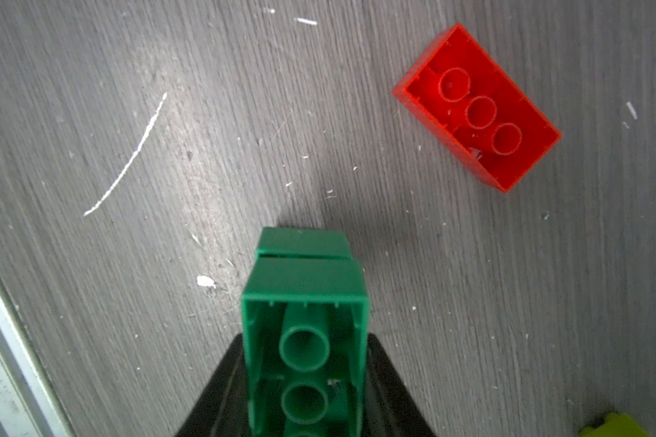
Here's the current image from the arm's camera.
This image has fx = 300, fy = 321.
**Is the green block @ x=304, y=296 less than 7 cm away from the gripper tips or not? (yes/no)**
yes

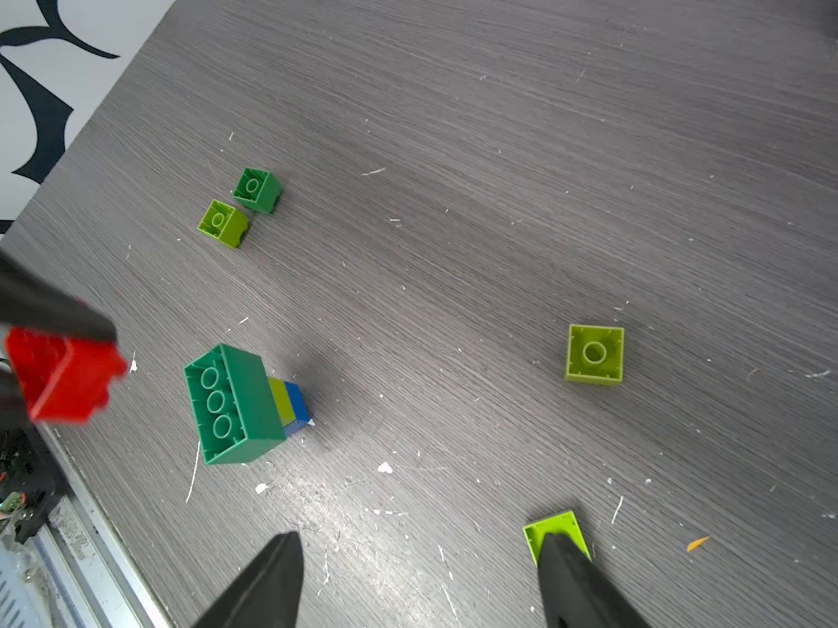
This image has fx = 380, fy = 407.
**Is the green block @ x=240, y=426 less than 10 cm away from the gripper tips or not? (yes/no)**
no

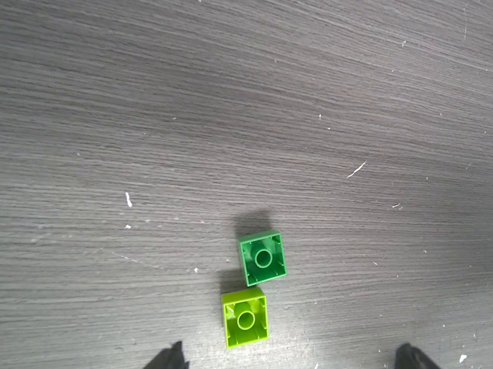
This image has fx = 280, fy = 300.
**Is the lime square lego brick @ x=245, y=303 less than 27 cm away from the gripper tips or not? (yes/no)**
yes

